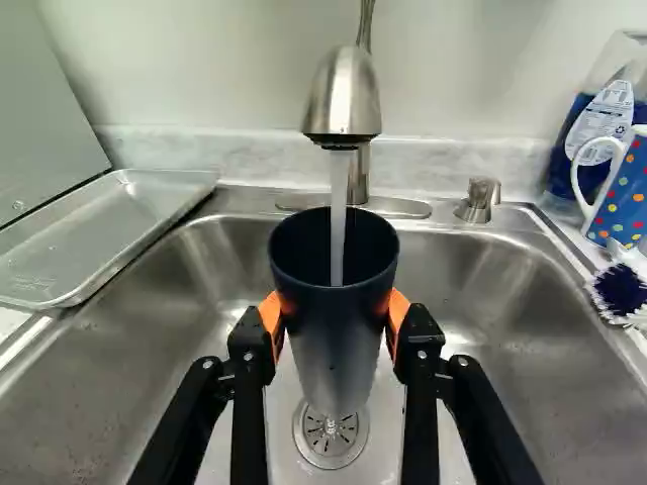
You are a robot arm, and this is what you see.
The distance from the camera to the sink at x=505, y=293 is 35 cm.
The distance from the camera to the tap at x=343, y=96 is 14 cm.
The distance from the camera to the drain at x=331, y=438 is 34 cm.
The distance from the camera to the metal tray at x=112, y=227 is 37 cm.
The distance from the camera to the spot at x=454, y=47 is 34 cm.
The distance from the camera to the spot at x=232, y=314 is 47 cm.
